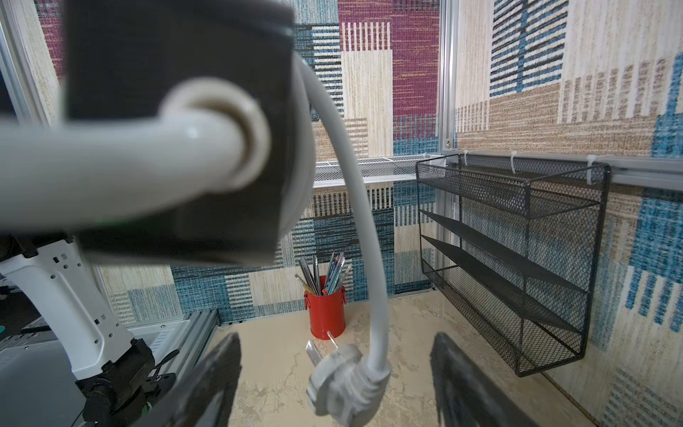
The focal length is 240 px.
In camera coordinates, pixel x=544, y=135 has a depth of 43 cm.
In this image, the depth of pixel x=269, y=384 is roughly 50 cm.
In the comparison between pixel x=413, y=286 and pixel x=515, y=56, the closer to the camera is pixel x=515, y=56.
